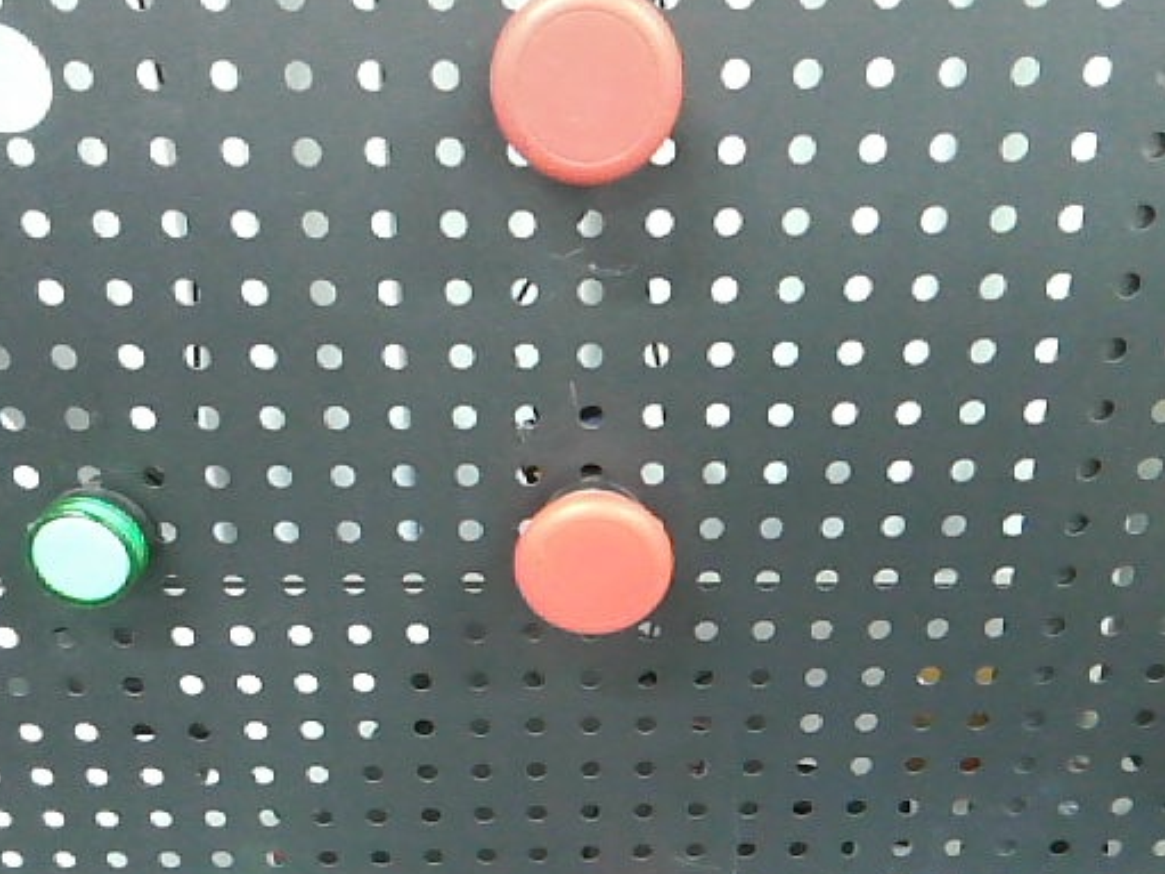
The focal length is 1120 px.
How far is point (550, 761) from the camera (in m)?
0.326
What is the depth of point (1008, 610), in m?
0.308
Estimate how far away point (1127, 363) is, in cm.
27.6
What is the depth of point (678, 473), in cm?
28.6
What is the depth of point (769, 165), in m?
0.254
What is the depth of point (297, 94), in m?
0.247
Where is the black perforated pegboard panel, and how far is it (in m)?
(354, 585), 0.299 m
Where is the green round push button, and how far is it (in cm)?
(85, 548), 28.0 cm
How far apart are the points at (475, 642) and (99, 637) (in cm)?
10.3
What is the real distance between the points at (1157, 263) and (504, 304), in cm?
15.4
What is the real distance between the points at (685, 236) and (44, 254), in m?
0.149
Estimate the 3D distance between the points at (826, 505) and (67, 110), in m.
0.201
